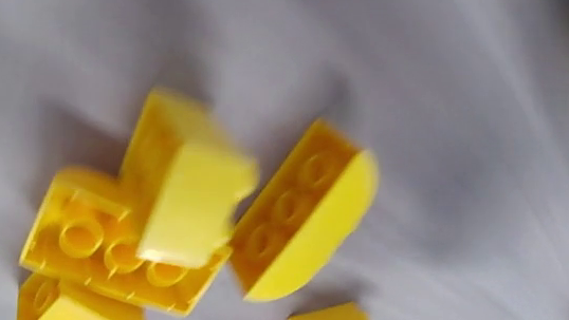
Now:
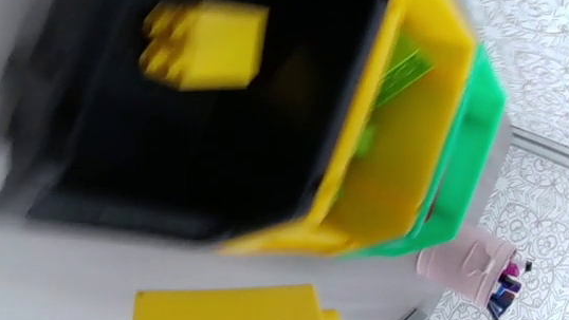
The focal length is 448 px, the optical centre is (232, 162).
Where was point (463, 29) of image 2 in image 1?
out of view
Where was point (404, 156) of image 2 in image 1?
out of view
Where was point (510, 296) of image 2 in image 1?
out of view
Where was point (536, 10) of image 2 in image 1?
out of view
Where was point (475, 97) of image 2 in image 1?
out of view
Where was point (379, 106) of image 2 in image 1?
out of view
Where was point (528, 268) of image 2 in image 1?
out of view
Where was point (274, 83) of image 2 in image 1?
out of view
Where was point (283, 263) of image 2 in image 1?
out of view
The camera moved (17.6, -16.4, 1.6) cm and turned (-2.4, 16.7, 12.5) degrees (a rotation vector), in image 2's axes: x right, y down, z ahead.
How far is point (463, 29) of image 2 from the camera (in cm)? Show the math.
Match in image 1: out of view, so can't triangulate
Depth ~ 23.0 cm
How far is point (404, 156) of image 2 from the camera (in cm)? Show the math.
Match in image 1: out of view, so can't triangulate
Depth ~ 27.6 cm
